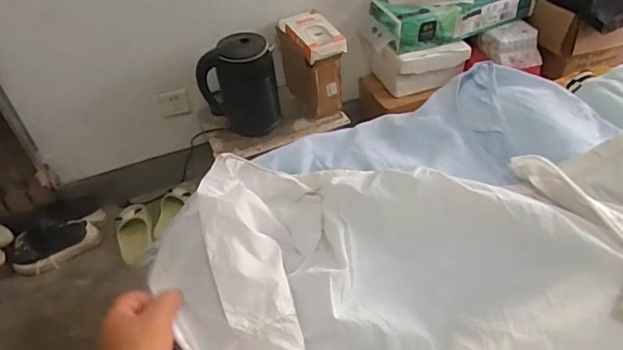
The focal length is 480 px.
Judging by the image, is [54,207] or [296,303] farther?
[54,207]

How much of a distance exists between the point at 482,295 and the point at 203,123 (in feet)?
3.925

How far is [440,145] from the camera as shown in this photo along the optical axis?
0.555 m

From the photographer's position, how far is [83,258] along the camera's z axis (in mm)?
1421

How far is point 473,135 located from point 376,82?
108.4cm

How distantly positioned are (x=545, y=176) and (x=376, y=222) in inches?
6.94

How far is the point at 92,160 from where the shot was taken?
155.2 centimetres

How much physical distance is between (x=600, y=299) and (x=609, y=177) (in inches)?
5.84

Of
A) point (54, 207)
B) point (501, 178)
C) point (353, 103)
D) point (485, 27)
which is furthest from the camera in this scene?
point (353, 103)

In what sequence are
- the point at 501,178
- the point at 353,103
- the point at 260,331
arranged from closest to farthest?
1. the point at 260,331
2. the point at 501,178
3. the point at 353,103

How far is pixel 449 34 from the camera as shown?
4.785ft

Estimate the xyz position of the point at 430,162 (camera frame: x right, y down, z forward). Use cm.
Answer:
(13.4, -1.4, 54.2)

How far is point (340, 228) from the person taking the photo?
1.474 ft

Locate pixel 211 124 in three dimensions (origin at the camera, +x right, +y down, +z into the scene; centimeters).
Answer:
(-30.3, -15.3, 147.2)

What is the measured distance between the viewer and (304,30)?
130.2cm

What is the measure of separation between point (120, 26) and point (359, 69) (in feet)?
2.452

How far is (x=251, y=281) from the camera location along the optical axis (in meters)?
0.410

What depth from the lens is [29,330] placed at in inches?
52.60

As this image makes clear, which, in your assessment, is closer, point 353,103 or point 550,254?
point 550,254

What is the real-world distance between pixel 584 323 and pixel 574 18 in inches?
54.14

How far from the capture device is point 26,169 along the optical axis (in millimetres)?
1252

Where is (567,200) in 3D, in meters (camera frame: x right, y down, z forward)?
(0.243, 0.024, 0.454)

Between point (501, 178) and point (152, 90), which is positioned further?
point (152, 90)
